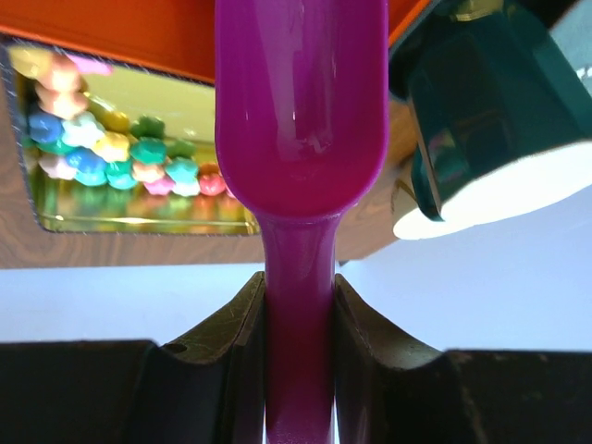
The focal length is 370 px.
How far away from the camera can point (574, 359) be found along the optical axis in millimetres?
32

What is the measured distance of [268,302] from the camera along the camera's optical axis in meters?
0.106

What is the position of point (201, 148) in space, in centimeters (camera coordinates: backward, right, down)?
(-28.2, -7.9, -6.2)

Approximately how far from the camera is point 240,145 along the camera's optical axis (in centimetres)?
9.2

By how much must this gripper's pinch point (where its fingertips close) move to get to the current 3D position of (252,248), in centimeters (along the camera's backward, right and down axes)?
(-38.8, -7.3, 1.2)

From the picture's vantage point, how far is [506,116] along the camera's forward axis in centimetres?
16.1

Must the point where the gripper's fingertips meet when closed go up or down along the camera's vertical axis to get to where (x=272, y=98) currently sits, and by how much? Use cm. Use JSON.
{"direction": "up", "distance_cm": 5.0}

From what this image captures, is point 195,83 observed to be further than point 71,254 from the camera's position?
No

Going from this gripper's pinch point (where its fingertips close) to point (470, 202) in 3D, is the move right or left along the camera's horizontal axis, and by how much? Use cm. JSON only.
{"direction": "right", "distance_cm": 8.7}

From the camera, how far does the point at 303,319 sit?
104 mm

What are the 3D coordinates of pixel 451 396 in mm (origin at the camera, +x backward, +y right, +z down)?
(-33, 13, 15)

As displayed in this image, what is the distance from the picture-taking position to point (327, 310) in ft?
0.349

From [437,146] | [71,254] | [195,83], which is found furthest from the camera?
[71,254]

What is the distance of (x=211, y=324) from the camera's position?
86 millimetres

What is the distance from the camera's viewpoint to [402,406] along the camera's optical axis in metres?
0.047

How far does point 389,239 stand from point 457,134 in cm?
47.0

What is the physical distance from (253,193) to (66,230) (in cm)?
22.9

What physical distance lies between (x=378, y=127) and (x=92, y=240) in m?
0.408

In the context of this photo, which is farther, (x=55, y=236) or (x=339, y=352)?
(x=55, y=236)

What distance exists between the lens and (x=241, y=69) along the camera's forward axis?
0.294 feet

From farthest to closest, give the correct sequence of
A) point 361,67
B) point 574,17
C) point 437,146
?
point 574,17
point 437,146
point 361,67

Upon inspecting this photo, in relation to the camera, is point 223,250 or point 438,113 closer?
point 438,113

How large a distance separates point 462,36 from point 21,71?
0.212 m

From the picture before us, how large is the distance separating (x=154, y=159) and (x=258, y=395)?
0.670 ft

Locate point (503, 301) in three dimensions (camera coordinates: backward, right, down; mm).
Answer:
(-481, 267, 98)

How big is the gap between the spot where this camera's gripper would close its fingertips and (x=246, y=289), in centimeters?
3.8
